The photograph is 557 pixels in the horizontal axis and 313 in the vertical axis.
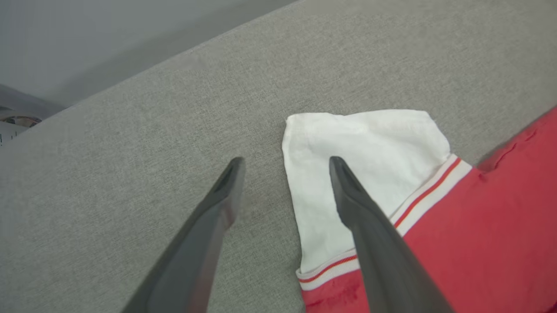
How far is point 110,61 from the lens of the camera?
397 mm

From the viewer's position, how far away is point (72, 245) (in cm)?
15.8

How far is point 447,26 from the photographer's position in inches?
8.32

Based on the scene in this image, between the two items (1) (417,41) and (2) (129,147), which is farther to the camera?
(1) (417,41)

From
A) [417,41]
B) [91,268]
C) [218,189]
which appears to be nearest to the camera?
[218,189]

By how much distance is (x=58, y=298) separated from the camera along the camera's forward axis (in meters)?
0.151

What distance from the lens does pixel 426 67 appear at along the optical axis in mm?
197

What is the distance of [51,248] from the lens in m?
0.157

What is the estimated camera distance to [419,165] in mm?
173

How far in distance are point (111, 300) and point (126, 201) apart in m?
0.074

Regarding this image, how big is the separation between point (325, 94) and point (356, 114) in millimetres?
32

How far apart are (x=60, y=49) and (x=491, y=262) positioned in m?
0.628

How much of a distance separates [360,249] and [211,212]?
52 millimetres

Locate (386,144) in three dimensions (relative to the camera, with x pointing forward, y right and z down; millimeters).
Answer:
(175, 89, -4)

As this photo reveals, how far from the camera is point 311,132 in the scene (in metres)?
0.174

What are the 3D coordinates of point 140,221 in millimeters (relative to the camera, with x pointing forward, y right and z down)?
(162, -108, 57)

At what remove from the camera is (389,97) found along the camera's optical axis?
0.189 metres

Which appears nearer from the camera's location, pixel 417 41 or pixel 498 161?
pixel 498 161

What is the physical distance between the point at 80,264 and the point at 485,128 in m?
0.361

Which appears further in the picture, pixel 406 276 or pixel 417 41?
pixel 417 41

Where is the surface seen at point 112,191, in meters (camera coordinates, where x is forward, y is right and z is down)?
(0.167, -0.134, 0.035)

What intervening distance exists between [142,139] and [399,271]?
19.6cm

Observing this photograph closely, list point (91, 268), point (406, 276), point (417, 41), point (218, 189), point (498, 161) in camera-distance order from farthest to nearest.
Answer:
1. point (417, 41)
2. point (498, 161)
3. point (91, 268)
4. point (218, 189)
5. point (406, 276)
